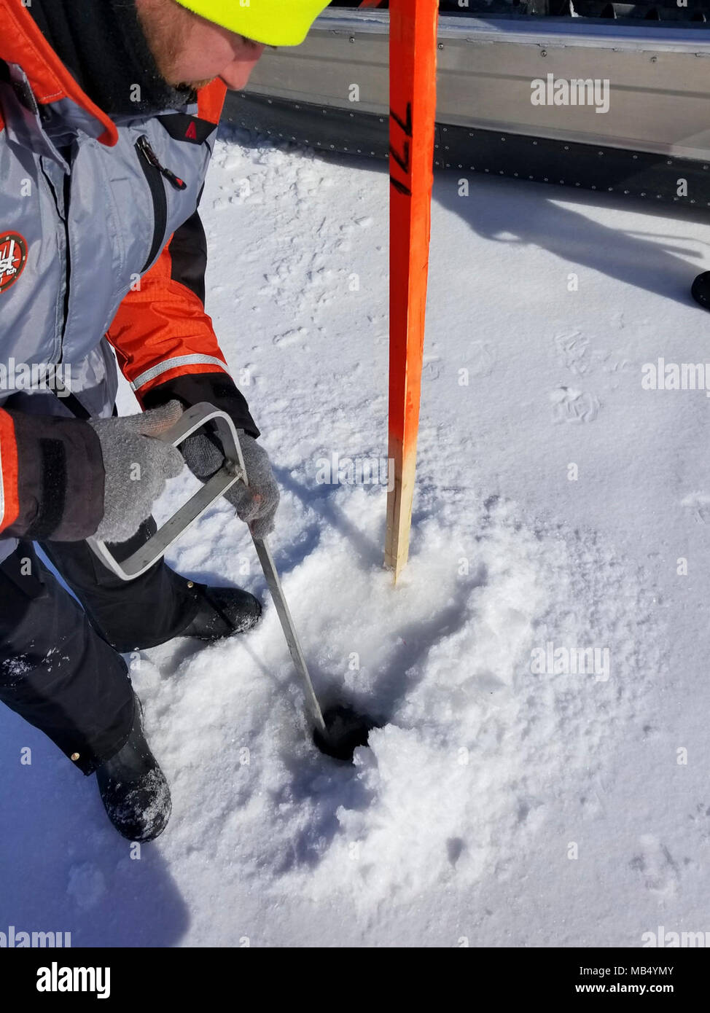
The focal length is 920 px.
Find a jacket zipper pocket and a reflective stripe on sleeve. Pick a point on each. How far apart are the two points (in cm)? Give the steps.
Jacket zipper pocket: at (156, 192), depth ~ 105.2 cm
Reflective stripe on sleeve: at (176, 366), depth ~ 120.5 cm
Offset across the image ~ 17.5 cm
Depth offset = 120.5 - 105.2 = 15.3 cm
Total distance = sqrt(offset across the image**2 + depth offset**2) = sqrt(17.5**2 + 15.3**2) = 23.2 cm
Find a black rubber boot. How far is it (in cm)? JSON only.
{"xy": [135, 787], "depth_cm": 129.9}
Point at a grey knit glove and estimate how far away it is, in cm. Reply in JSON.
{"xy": [135, 467], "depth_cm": 100.2}
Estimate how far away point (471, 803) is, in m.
1.272
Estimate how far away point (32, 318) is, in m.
0.964
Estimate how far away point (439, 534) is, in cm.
153.5
